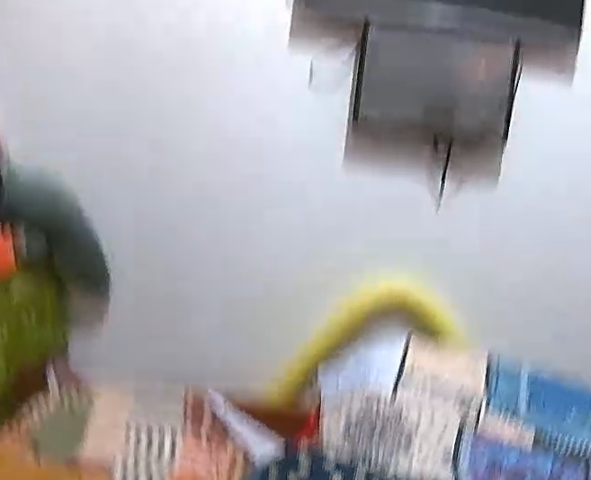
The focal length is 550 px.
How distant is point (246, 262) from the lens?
1.578 metres

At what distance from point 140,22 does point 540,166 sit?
119.5 cm

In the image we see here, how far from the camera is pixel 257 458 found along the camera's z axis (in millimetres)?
900

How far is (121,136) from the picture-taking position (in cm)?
155.2

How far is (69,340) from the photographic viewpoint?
170.6 cm

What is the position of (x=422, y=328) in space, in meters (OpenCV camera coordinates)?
(0.364, 0.252, 1.545)

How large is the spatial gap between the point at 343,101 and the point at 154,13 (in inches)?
24.09

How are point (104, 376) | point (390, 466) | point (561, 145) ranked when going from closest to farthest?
point (390, 466) → point (561, 145) → point (104, 376)

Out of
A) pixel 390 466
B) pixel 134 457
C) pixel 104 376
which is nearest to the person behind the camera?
pixel 390 466

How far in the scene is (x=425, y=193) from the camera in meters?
1.476

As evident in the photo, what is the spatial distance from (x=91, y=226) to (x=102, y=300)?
26.5 cm

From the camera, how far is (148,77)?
59.54 inches

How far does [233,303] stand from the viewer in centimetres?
160.9

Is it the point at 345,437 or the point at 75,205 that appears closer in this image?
the point at 345,437

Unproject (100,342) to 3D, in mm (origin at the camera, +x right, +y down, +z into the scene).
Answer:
(-639, 298, 1696)

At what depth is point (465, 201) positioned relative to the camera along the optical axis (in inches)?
57.66

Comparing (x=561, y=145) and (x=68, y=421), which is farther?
(x=561, y=145)

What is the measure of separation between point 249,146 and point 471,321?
0.803 meters

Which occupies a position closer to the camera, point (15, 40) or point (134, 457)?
point (134, 457)

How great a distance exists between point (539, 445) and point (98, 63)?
1.502 metres

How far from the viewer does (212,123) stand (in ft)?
4.973

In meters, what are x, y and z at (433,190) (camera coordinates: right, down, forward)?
(0.366, -0.142, 1.470)

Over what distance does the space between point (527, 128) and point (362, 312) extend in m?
0.698
